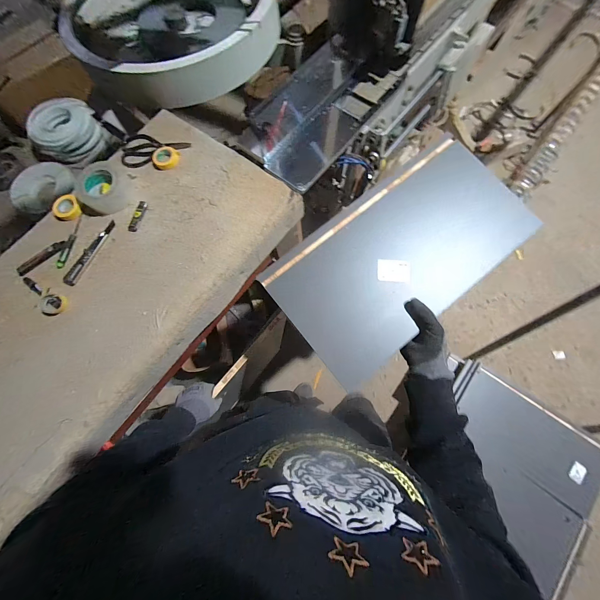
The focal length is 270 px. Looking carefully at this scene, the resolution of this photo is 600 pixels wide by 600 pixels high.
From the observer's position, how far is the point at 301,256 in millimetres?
548

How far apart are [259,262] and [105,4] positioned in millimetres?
1059

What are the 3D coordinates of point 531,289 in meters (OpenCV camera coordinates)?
(1.428, -0.065, 1.659)

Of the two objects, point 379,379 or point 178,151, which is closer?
point 178,151

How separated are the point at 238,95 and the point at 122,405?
1398 millimetres

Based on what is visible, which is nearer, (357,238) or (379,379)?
(357,238)

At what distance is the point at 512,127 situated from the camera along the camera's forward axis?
77.81 inches

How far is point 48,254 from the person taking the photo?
673mm

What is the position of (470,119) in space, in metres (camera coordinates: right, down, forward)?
(1.290, -1.362, 2.030)

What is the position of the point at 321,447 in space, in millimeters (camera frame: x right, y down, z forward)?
(28, 190, 347)

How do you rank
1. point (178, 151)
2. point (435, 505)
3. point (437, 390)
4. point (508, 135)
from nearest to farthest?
point (435, 505) → point (437, 390) → point (178, 151) → point (508, 135)

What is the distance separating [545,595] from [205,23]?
87.12 inches

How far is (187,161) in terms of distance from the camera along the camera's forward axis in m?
0.738

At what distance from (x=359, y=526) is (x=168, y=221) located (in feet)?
2.398

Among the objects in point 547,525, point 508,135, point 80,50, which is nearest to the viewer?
point 80,50

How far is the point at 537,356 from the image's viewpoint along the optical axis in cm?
154.5

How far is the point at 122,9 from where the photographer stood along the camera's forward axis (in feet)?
3.074

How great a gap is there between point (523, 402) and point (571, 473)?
0.271 meters

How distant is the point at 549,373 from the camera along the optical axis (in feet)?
5.005

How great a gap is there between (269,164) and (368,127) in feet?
1.030

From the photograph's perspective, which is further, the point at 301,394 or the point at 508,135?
the point at 508,135

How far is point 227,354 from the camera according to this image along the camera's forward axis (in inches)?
44.24

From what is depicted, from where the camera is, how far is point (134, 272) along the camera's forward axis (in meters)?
0.657
